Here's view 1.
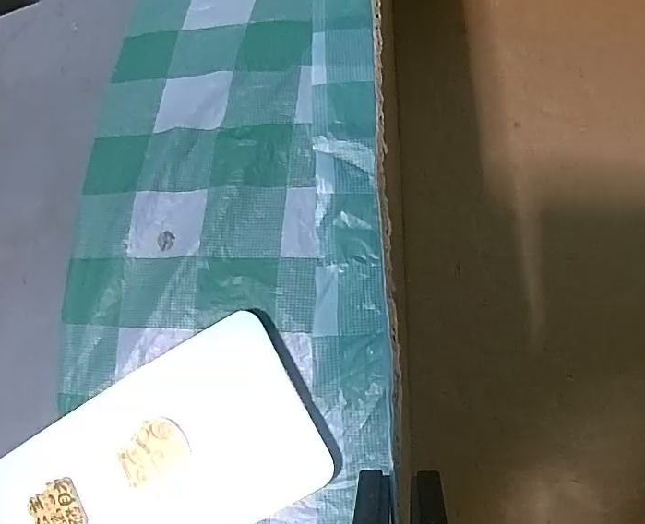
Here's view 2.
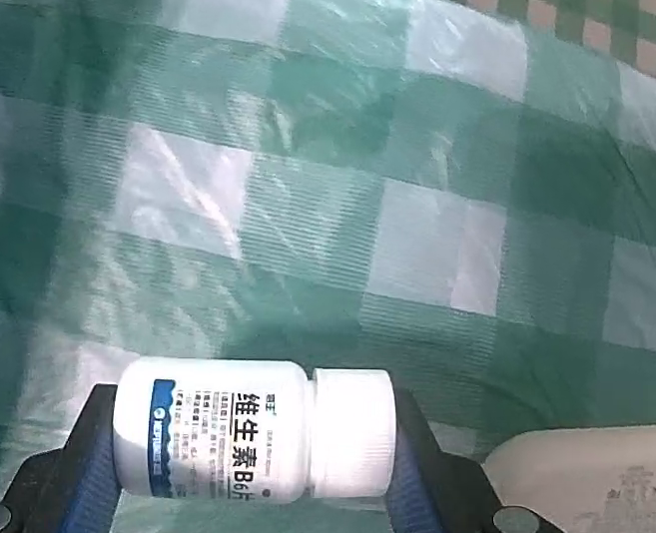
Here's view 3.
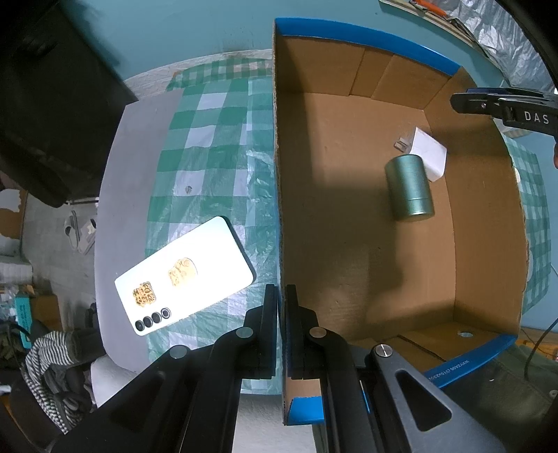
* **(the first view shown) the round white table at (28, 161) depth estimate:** 26.0 centimeters
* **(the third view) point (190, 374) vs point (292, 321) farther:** point (292, 321)
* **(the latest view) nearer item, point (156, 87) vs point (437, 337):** point (437, 337)
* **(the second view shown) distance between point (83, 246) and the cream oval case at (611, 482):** 14.5 centimeters
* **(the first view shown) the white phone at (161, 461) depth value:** 20.7 centimeters
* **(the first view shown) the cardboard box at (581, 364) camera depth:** 19.3 centimeters
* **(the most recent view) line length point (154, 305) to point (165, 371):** 17.0 centimeters
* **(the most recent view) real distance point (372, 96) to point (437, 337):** 29.8 centimeters
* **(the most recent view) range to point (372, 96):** 21.8 centimeters
